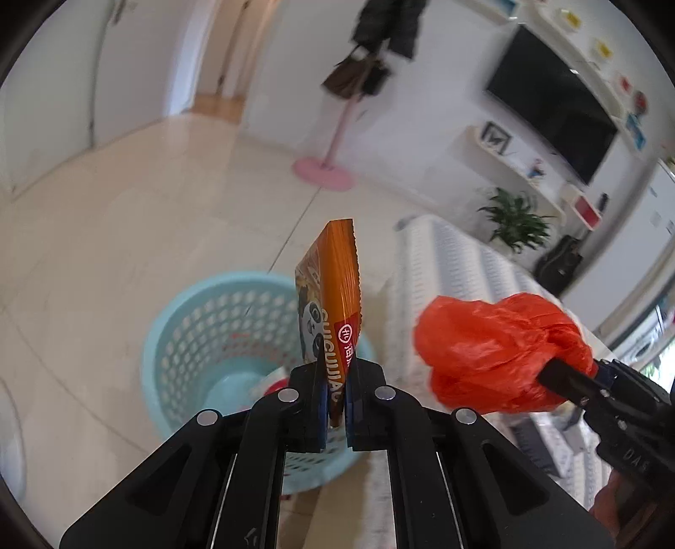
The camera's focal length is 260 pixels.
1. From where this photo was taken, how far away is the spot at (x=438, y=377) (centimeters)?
11.7
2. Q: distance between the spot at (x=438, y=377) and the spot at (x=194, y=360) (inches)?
13.9
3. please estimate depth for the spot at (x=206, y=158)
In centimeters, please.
116.9
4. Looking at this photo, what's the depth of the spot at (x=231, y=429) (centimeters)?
6.5
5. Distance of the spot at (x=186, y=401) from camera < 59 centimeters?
yes
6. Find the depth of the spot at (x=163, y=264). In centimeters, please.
66.4
